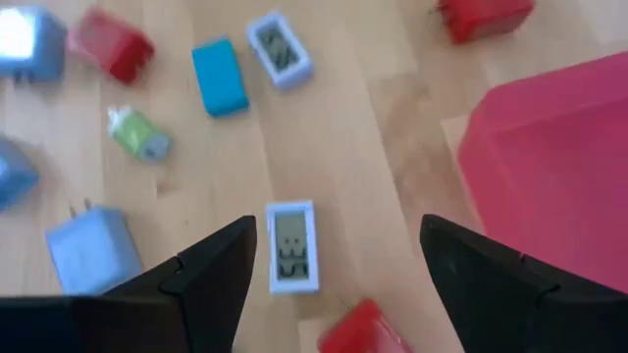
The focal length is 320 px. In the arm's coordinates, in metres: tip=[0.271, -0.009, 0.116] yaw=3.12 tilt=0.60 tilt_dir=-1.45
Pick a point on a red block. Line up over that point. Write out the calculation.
Red block: at (105, 40)
Spot straight below the gripper: (345, 241)
Error right in the picture: about -0.200 m
Error up in the picture: about 0.168 m
Picture right, in the arm's axes = (cos(yaw), sin(yaw)) = (cos(3.12), sin(3.12)) = (-1.000, 0.022)
Picture up, in the arm's axes = (-sin(yaw), cos(yaw)) = (-0.022, -1.000)
Move = error right * picture right + error up * picture up = -0.200 * (-1.000, 0.022) + 0.168 * (-0.022, -1.000) = (0.196, -0.172) m
Target = tip + move = (0.271, -0.009) + (0.196, -0.172) = (0.467, -0.181) m
Distance to move = sqrt(0.196^2 + (-0.172)^2) = 0.261 m
Lined up before moving (within 0.02 m)? 0.261 >= 0.02, so no
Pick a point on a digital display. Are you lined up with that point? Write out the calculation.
Digital display: at (290, 231)
Spot straight below the gripper: (345, 241)
Error right in the picture: about -0.039 m
Error up in the picture: about 0.007 m
Picture right, in the arm's axes = (cos(yaw), sin(yaw)) = (cos(3.12), sin(3.12)) = (-1.000, 0.022)
Picture up, in the arm's axes = (-sin(yaw), cos(yaw)) = (-0.022, -1.000)
Move = error right * picture right + error up * picture up = -0.039 * (-1.000, 0.022) + 0.007 * (-0.022, -1.000) = (0.039, -0.008) m
Target = tip + move = (0.271, -0.009) + (0.039, -0.008) = (0.310, -0.017) m
Distance to move = sqrt(0.039^2 + (-0.008)^2) = 0.040 m
Lined up (within 0.02 m)? 0.040 >= 0.02, so no
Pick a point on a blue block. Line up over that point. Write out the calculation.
Blue block: at (219, 75)
Spot straight below the gripper: (345, 241)
Error right in the picture: about -0.100 m
Error up in the picture: about 0.135 m
Picture right, in the arm's axes = (cos(yaw), sin(yaw)) = (cos(3.12), sin(3.12)) = (-1.000, 0.022)
Picture up, in the arm's axes = (-sin(yaw), cos(yaw)) = (-0.022, -1.000)
Move = error right * picture right + error up * picture up = -0.100 * (-1.000, 0.022) + 0.135 * (-0.022, -1.000) = (0.097, -0.137) m
Target = tip + move = (0.271, -0.009) + (0.097, -0.137) = (0.368, -0.146) m
Distance to move = sqrt(0.097^2 + (-0.137)^2) = 0.168 m
Lined up before moving (within 0.02 m)? 0.168 >= 0.02, so no
